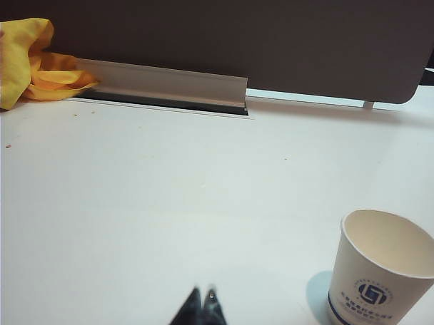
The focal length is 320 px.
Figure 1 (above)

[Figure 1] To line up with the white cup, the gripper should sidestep right.
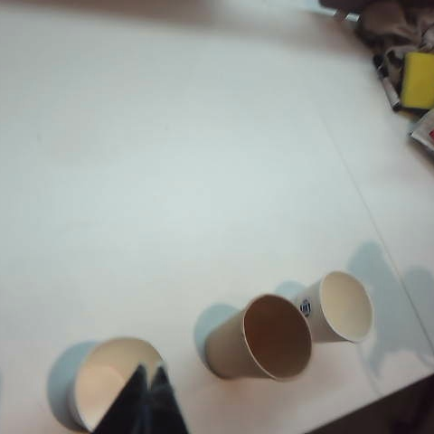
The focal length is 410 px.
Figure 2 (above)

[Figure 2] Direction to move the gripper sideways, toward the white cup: left.
